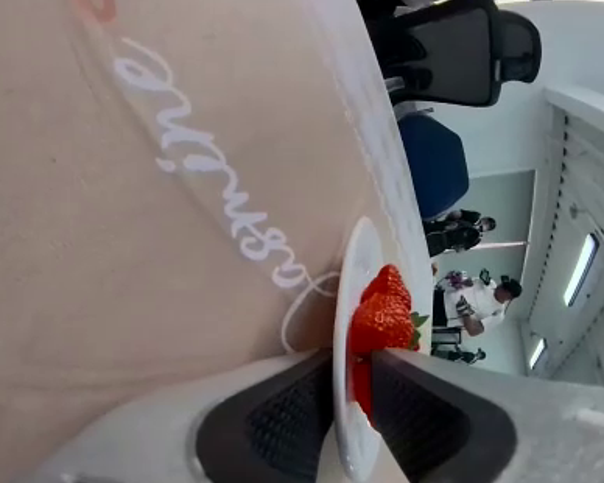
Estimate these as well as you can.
Query: How far away from the viewer does the script @ (207, 169) sit? In centimetres, please.
Result: approx. 8.0 centimeters
Query: How far from the camera would you say the spot at pixel (332, 167) is? In centimetres, please.
Result: approx. 15.4 centimeters
Query: please estimate depth for the spot at pixel (249, 197)
In centimetres, please.
Result: approx. 9.5 centimeters
Query: Range to the spot at pixel (528, 155)? In centimetres, please.
Result: approx. 227.3 centimeters
